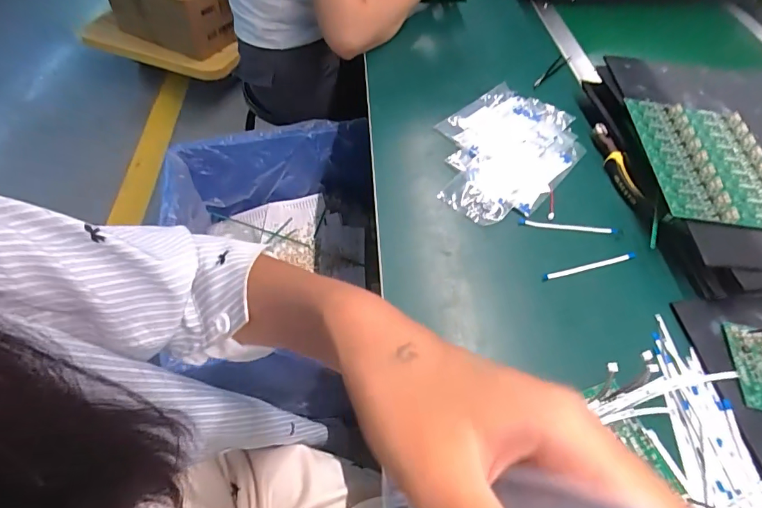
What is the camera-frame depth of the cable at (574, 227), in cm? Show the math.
Edge pixels: (518, 221), (616, 233)
Real size across the view ≈ 11.9 cm
Size in pixels = sqrt((616 - 518)^2 + (233 - 221)^2) = 99 px
Focal length ≈ 430 px
Distance = focal length * real size / size in pixels = 430 * 11.9 / 99 = 51.7 cm
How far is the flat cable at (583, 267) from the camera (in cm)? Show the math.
Edge pixels: (542, 278), (635, 255)
Real size across the view ≈ 10.6 cm
Size in pixels = sqrt((635 - 542)^2 + (278 - 255)^2) = 96 px
Distance = focal length * real size / size in pixels = 430 * 10.6 / 96 = 47.5 cm
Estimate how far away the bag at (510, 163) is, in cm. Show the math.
Edge pixels: (446, 158), (581, 157)
Real size across the view ≈ 18.0 cm
Size in pixels = sqrt((581 - 446)^2 + (158 - 157)^2) = 135 px
Distance = focal length * real size / size in pixels = 430 * 18.0 / 135 = 57.3 cm
